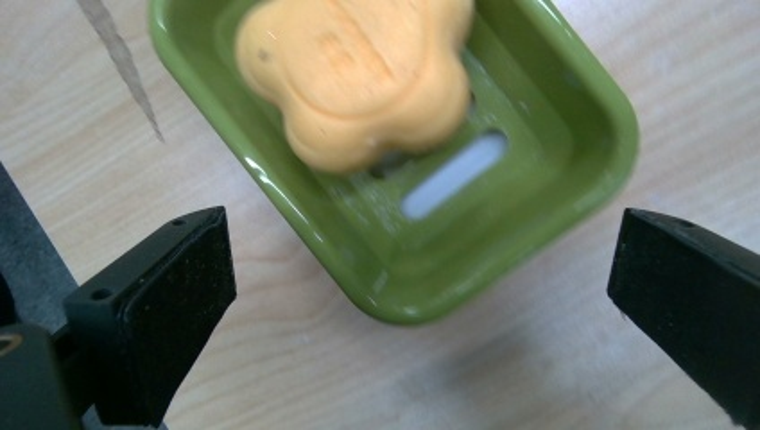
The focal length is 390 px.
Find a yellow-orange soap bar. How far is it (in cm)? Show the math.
Location: (352, 61)
Endpoints: (251, 86), (468, 86)
Apparent size = 468 − 251 = 217 px
True size ≈ 5.8 cm
Depth = focal length × true size ÷ apparent size = 390 × 5.8 ÷ 217 = 10.4 cm
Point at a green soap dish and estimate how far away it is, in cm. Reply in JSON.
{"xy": [418, 228], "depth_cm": 13.6}
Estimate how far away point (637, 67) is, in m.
0.130
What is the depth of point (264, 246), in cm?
15.7
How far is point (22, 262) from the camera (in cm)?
100.3
